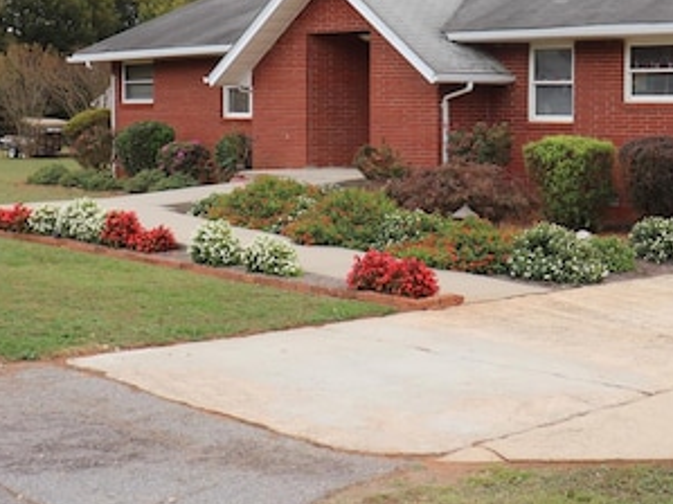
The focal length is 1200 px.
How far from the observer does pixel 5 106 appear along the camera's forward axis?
4509cm

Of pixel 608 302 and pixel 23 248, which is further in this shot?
pixel 23 248

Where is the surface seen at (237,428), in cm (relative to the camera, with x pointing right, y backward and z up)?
(-55, -697, -100)

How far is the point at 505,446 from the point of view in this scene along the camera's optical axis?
649cm

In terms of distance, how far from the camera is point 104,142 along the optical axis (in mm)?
27890

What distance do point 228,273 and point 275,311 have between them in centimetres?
223

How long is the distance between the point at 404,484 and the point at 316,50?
1644 centimetres

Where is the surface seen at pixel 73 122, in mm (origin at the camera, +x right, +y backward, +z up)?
(-6431, -30120, 3198)

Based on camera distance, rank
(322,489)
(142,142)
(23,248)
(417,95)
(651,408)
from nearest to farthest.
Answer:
(322,489) < (651,408) < (23,248) < (417,95) < (142,142)

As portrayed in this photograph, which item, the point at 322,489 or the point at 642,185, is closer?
the point at 322,489

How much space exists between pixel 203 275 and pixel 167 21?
1775 cm

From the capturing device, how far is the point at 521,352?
9.05 meters

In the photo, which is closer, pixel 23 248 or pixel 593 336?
pixel 593 336

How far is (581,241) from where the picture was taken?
1308 cm

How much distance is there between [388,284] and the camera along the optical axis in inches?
443

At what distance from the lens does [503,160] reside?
18.8 m

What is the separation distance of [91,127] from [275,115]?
26.2 ft

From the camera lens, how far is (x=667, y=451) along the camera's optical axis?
247 inches

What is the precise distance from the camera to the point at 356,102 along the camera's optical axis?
22.2m

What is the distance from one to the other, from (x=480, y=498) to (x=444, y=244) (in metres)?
8.20

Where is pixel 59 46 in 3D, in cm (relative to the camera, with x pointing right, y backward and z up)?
(-1546, -6860, 1159)

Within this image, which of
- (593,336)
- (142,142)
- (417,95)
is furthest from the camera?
(142,142)

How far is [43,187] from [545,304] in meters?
16.6
